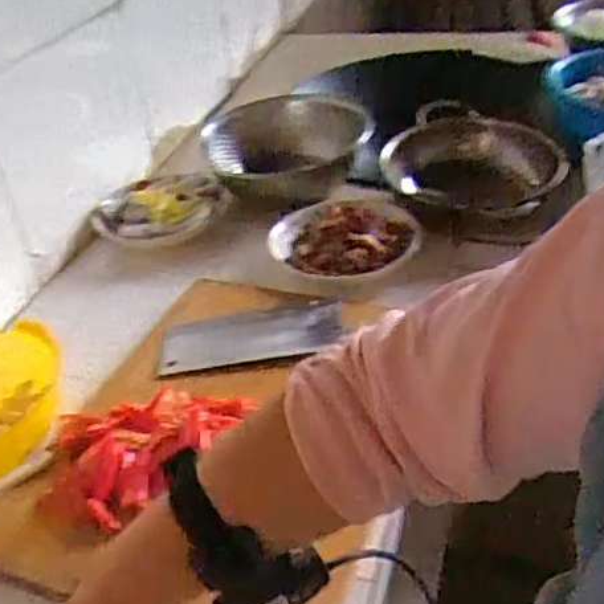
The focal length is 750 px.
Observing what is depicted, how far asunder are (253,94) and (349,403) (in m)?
1.279

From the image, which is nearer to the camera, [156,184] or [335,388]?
[335,388]

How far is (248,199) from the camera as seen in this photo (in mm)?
1017

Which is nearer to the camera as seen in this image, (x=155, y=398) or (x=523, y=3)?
(x=155, y=398)

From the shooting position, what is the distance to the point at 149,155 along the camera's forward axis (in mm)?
1150

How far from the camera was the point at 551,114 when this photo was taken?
3.335ft

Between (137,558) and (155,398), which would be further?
(155,398)

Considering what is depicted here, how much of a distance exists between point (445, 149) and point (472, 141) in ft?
0.122

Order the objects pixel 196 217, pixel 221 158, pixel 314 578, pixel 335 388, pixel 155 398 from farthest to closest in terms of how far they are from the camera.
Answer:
1. pixel 221 158
2. pixel 196 217
3. pixel 155 398
4. pixel 314 578
5. pixel 335 388

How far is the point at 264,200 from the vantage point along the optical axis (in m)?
1.021

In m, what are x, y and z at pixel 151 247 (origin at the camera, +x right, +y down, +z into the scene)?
(-0.191, -0.070, 0.953)

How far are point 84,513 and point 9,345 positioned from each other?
0.216 meters

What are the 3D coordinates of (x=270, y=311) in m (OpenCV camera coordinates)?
(-0.033, 0.011, 0.796)

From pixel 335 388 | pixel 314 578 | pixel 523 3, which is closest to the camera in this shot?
pixel 335 388

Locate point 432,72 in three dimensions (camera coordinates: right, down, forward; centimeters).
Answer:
(25.1, -44.2, 143.5)

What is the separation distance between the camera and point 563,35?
55.74 inches

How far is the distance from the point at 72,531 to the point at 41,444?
92 millimetres

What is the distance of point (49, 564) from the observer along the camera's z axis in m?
0.580

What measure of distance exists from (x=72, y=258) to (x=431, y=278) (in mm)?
447

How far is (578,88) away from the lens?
41.65 inches

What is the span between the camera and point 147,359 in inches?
29.85

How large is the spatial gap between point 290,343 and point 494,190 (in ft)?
1.317

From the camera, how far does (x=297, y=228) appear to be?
94.9 centimetres
